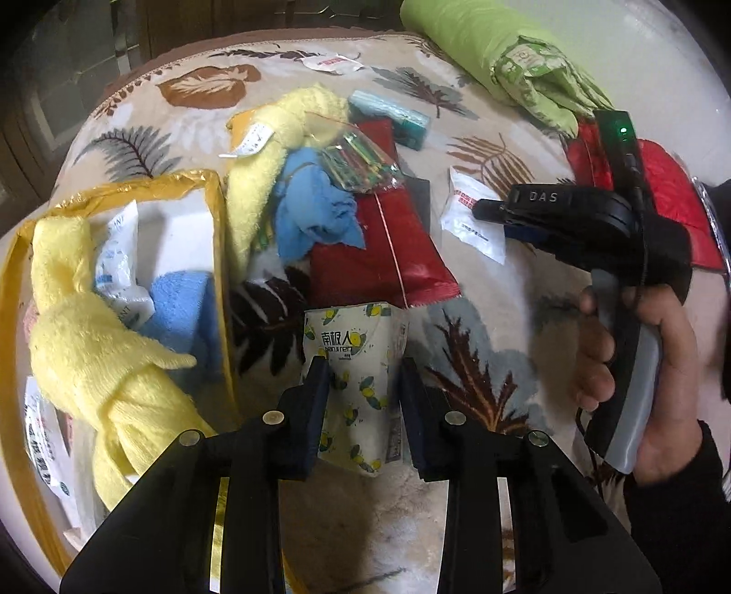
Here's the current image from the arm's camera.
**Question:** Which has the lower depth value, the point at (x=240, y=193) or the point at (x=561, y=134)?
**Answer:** the point at (x=240, y=193)

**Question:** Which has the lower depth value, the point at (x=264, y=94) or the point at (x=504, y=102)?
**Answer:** the point at (x=264, y=94)

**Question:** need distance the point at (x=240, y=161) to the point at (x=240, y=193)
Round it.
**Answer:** 0.02 m

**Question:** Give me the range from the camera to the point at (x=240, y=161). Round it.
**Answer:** 0.13 m

